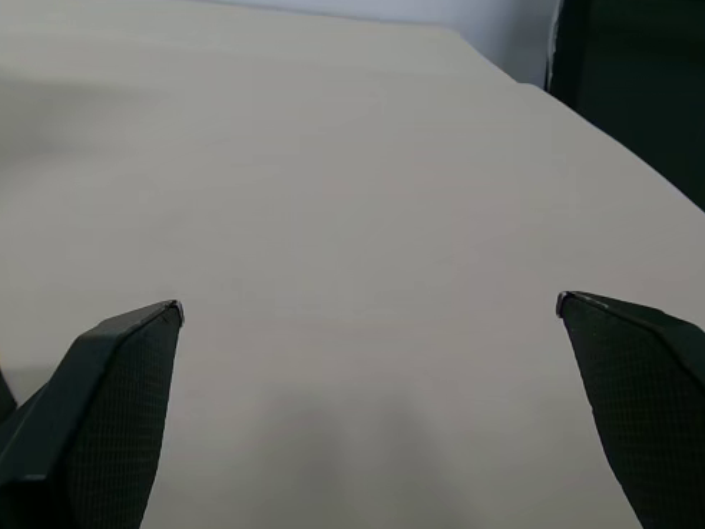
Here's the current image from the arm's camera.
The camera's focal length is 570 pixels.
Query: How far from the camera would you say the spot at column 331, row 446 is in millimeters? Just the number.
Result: 150
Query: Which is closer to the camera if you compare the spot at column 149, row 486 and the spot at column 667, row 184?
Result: spot at column 149, row 486
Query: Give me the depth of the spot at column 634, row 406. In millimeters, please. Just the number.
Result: 82
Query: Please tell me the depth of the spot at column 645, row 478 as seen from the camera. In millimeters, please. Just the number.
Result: 80
